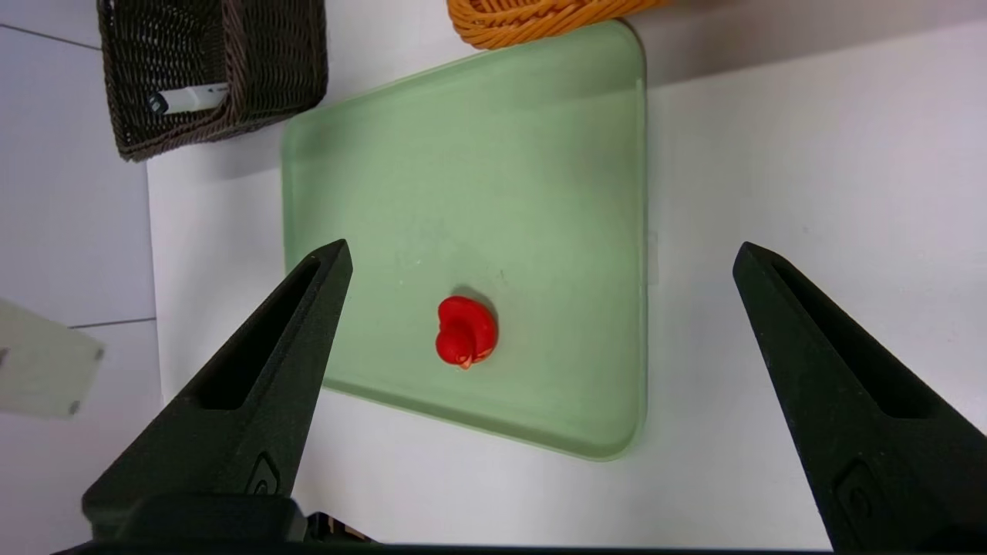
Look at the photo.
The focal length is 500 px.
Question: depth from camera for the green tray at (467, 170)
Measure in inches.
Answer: About 14.6 inches.

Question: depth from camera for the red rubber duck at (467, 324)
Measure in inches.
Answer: About 13.8 inches.

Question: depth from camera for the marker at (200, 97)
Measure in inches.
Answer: About 14.7 inches.

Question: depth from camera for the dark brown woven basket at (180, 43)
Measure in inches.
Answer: About 23.1 inches.

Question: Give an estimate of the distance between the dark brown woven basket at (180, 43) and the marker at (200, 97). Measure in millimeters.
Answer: About 301 millimeters.

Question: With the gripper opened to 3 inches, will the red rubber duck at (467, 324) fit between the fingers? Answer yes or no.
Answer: Yes.

